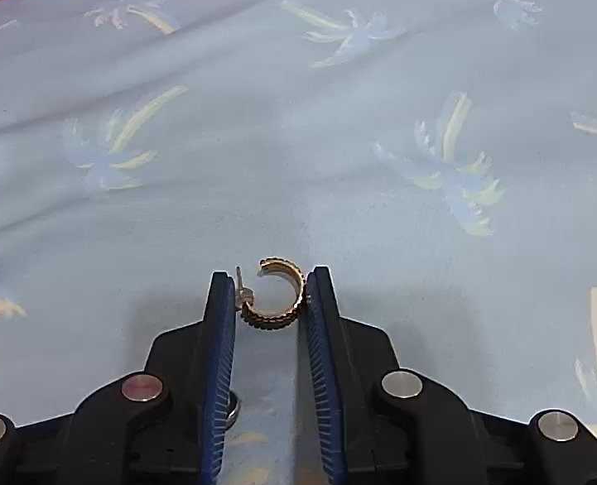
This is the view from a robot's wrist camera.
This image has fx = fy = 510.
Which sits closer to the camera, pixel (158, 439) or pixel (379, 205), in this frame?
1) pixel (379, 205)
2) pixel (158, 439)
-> 2)
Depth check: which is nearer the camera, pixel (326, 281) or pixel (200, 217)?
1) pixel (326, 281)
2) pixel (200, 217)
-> 1)
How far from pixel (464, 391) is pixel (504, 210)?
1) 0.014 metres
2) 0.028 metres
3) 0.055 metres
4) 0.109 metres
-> 3)
